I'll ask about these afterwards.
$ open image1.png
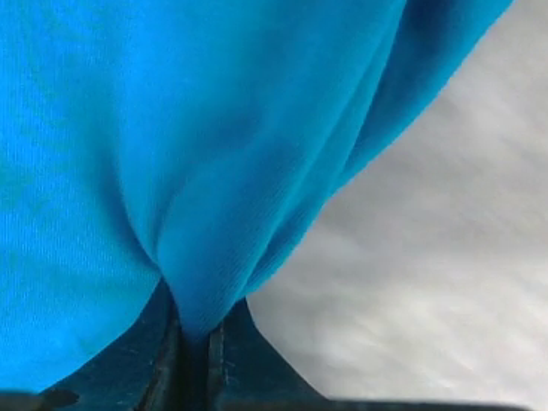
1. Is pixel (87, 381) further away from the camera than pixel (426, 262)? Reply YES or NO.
NO.
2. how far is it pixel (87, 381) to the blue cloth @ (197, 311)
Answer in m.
0.036 metres.
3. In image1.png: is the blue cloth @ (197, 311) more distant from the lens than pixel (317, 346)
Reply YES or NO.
NO.
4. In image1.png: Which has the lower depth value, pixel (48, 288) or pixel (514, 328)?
Pixel (48, 288).
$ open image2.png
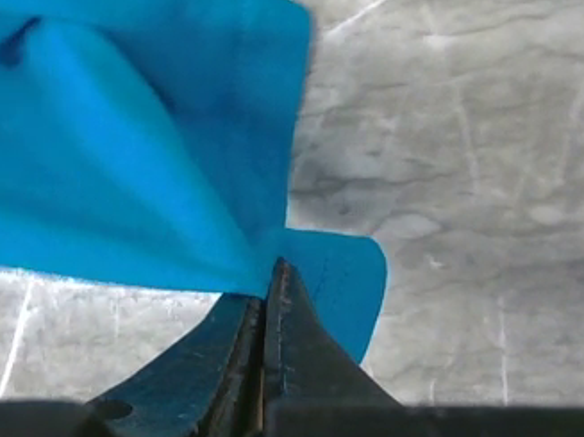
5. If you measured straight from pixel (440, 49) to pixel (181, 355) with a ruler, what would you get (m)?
0.141 metres.
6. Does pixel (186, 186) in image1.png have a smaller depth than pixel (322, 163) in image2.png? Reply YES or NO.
YES.
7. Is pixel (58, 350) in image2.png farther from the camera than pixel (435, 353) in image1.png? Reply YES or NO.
YES.
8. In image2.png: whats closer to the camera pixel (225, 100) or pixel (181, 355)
Pixel (181, 355).
